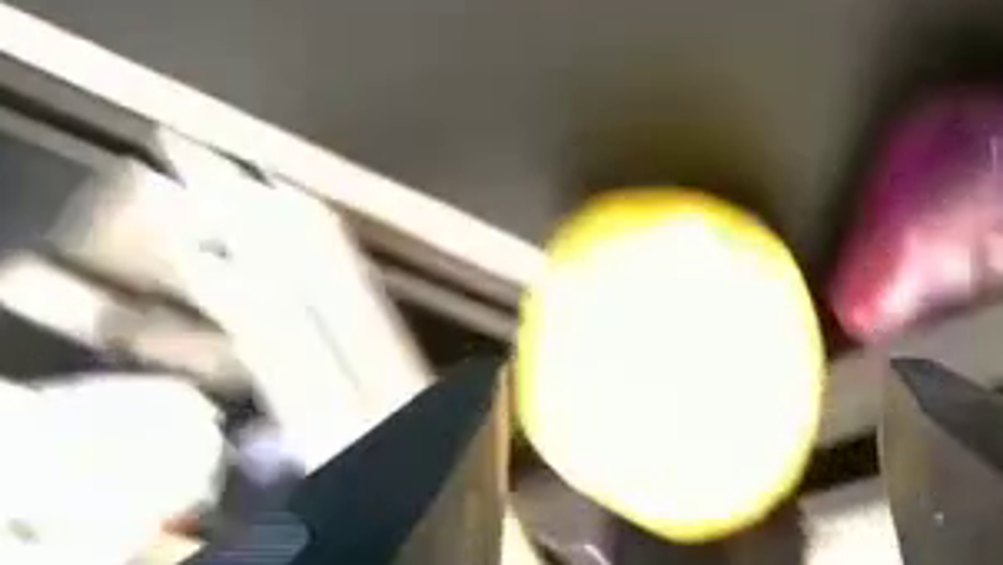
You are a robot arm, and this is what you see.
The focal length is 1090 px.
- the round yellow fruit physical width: 6cm
